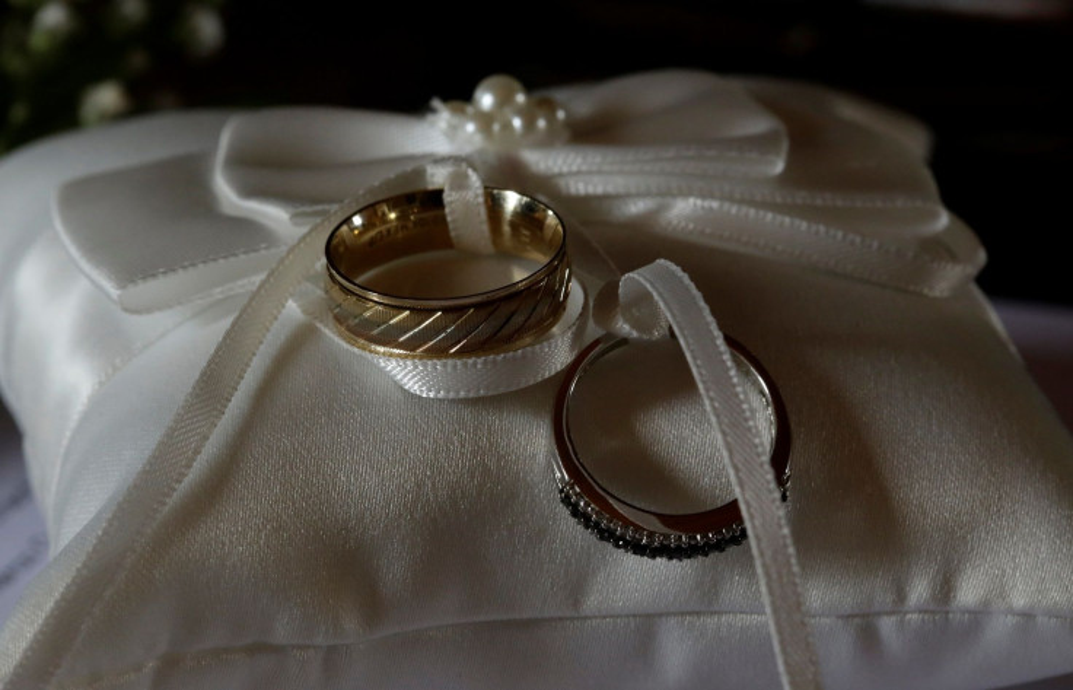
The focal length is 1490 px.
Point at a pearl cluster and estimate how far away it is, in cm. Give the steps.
Pixel: (502, 117)
Edges: (433, 113), (564, 120)
Size in the image = √((564 − 433)² + (120 − 113)²) = 131 px
True size ≈ 1.4 cm
Depth = focal length × true size / size in the image = 1490 × 1.4 / 131 = 15.9 cm
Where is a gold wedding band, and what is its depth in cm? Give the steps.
Pixel: (448, 312)
Edges: (328, 283), (567, 272)
Size in the image = √((567 − 328)² + (283 − 272)²) = 239 px
True size ≈ 2.1 cm
Depth = focal length × true size / size in the image = 1490 × 2.1 / 239 = 13.1 cm
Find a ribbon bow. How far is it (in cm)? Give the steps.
Pixel: (597, 180)
Edges: (57, 202), (925, 172)
Size in the image = √((925 − 57)² + (202 − 172)²) = 869 px
True size ≈ 9.0 cm
Depth = focal length × true size / size in the image = 1490 × 9.0 / 869 = 15.4 cm
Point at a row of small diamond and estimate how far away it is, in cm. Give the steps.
Pixel: (646, 536)
Edges: (560, 499), (739, 543)
Size in the image = √((739 − 560)² + (543 − 499)²) = 184 px
True size ≈ 1.6 cm
Depth = focal length × true size / size in the image = 1490 × 1.6 / 184 = 13.0 cm
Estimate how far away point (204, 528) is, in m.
0.126
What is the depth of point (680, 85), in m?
0.172
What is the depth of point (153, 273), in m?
0.142
